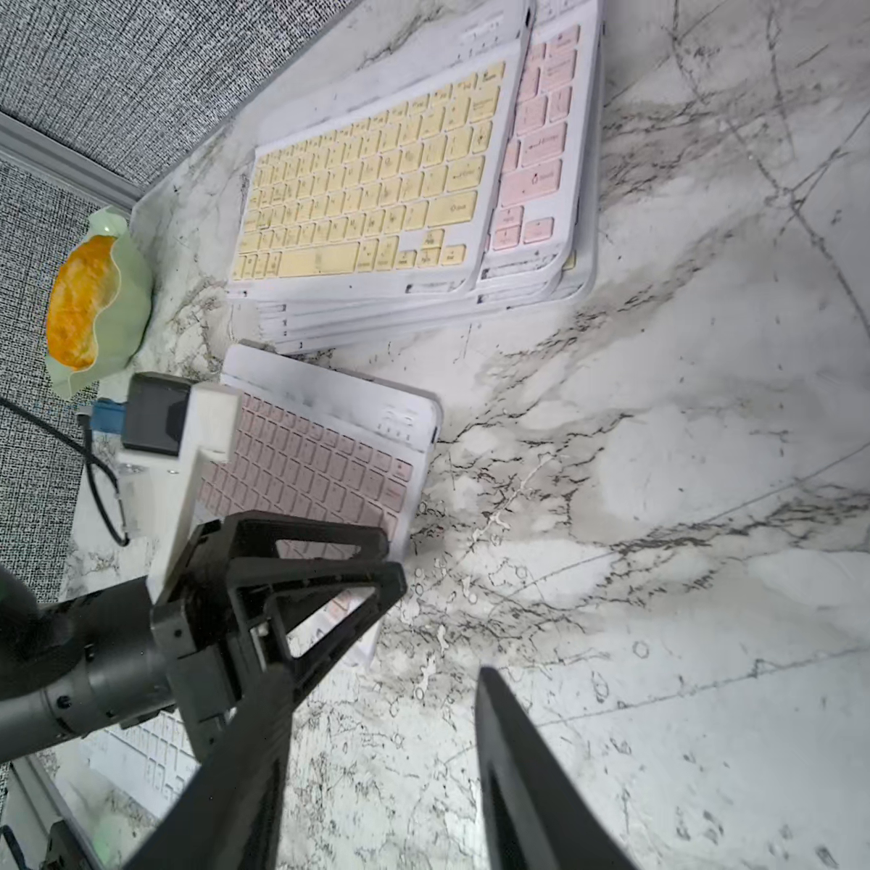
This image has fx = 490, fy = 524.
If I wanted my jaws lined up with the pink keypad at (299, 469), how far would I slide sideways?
62 mm to the left, more or less.
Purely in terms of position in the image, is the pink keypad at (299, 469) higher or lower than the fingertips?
In the image, the pink keypad at (299, 469) appears higher than the fingertips.
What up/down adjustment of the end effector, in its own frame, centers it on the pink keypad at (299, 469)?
Shift 98 mm down.
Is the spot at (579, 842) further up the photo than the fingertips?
No.
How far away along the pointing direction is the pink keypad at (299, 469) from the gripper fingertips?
Around 239 mm forward.
